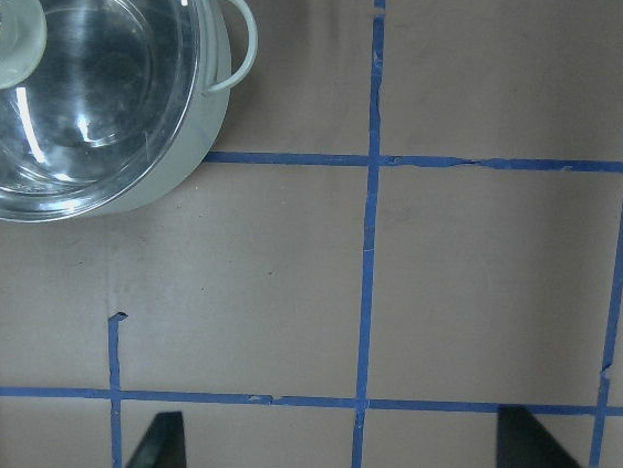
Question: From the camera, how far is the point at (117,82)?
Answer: Measured from the camera, the point at (117,82) is 39.4 cm away.

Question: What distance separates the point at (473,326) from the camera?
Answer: As far as I can tell, the point at (473,326) is 49.6 cm from the camera.

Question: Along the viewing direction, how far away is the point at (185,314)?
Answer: The z-distance from the camera to the point at (185,314) is 49.6 cm.

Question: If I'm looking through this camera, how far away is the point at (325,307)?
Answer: The distance between the lens and the point at (325,307) is 49.4 cm.

